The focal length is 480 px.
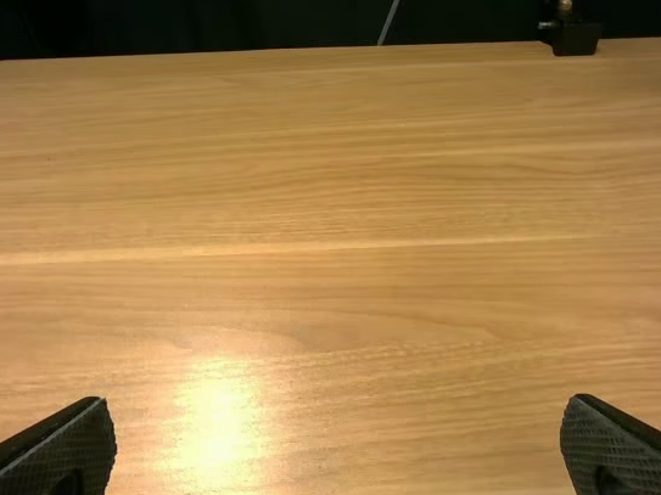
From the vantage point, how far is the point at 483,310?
0.268m

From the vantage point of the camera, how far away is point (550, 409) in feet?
0.728

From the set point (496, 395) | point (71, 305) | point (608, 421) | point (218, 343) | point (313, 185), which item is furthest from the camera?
point (313, 185)

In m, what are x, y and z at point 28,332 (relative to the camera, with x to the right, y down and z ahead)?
(-0.170, 0.048, 0.265)

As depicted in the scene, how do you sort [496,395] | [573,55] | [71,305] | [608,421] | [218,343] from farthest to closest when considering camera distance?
[573,55], [71,305], [218,343], [496,395], [608,421]

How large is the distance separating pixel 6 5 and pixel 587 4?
0.771 meters

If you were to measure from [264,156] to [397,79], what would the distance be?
0.190 metres

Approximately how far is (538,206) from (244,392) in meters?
0.239

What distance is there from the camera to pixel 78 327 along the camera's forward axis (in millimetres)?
267

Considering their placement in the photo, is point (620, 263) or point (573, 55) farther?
point (573, 55)

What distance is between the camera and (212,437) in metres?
0.217

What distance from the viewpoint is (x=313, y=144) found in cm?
40.8

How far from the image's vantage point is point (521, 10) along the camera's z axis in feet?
2.167

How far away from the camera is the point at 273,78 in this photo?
51.1 cm

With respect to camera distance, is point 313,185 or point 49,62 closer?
point 313,185

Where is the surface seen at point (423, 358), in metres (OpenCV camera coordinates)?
(0.048, 0.058, 0.246)

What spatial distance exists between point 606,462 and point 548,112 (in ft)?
1.433

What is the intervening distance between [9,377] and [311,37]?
1.988 ft

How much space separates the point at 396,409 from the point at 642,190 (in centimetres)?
26.2

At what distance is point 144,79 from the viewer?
1.702 feet

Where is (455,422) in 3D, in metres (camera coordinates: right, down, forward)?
(0.058, 0.082, 0.219)

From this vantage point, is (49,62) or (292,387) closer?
(292,387)

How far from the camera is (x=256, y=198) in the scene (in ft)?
1.158
